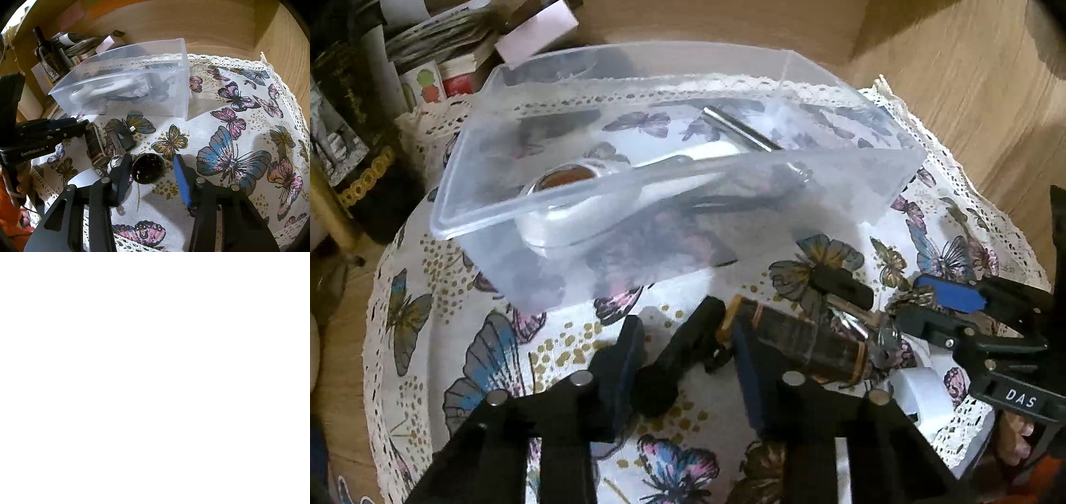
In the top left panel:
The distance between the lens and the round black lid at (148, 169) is 11.0 cm.
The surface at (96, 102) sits 16.9 cm from the camera.
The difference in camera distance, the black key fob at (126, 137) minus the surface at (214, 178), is 4.9 cm.
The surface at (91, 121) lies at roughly 19.1 cm from the camera.
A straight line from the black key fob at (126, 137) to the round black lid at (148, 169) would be 5.7 cm long.
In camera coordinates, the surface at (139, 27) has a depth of 27.2 cm.
